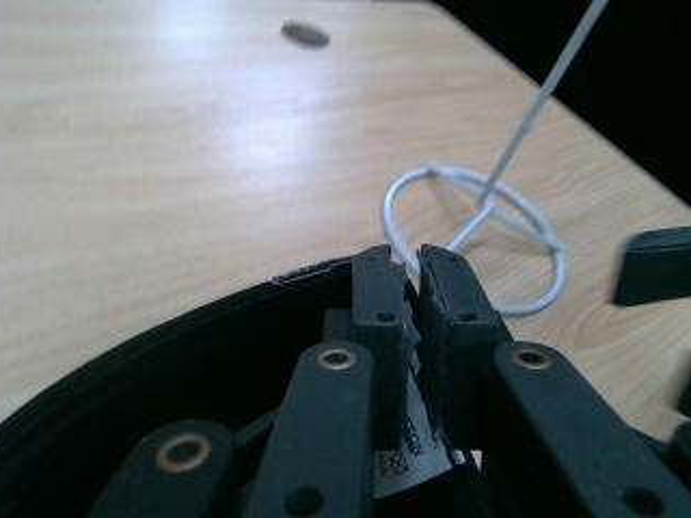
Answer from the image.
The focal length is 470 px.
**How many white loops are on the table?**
There is one white loop on the table.

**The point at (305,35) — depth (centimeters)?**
46.8

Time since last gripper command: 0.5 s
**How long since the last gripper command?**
0.5 seconds

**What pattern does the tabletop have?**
It has a light wood grain pattern.

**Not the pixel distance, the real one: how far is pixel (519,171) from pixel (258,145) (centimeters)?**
22.6

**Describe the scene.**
A dark gripper with two jaws is close to a dark, curved item that has a white printed label. Behind it is a pale wooden surface with a white loop and a thin, straight white piece rising from it. The area past the edge of the surface is very dark.

